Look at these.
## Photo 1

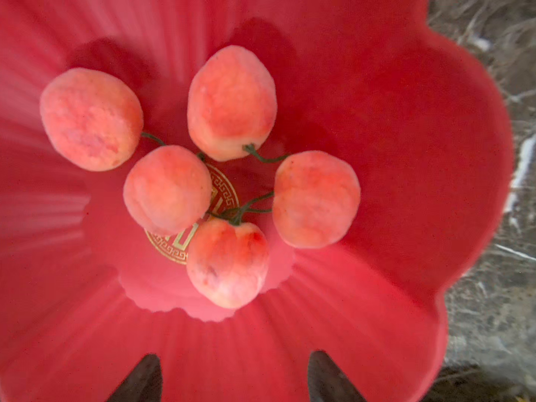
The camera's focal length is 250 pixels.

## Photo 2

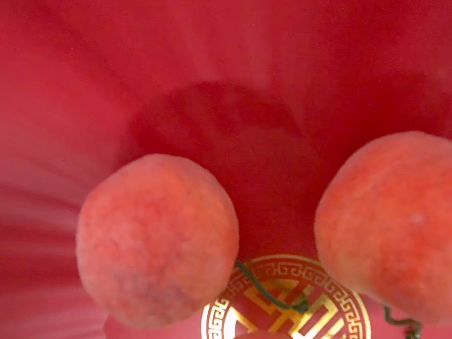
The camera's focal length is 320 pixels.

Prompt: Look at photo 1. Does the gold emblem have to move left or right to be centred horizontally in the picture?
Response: right

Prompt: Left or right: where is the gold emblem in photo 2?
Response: right

